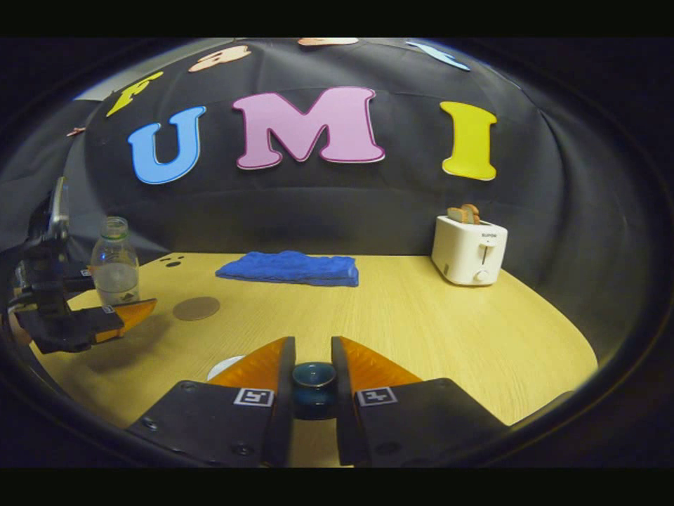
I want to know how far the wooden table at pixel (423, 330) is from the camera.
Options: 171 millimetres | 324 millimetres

324 millimetres

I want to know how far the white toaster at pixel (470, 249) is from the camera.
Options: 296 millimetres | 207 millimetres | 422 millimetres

422 millimetres

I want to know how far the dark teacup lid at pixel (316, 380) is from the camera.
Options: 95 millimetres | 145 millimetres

95 millimetres

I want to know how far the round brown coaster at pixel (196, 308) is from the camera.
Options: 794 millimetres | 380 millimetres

380 millimetres

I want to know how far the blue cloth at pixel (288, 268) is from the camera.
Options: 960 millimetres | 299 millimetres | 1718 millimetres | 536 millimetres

536 millimetres

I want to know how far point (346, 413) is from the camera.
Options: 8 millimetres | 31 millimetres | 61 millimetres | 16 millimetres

61 millimetres

